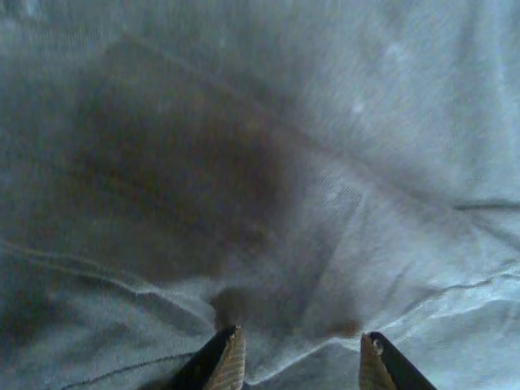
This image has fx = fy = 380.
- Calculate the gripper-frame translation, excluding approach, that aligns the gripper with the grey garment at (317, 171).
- right 0.2 inches and up 1.2 inches
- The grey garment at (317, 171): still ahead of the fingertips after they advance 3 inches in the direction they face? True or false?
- false
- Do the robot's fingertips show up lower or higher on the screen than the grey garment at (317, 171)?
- lower
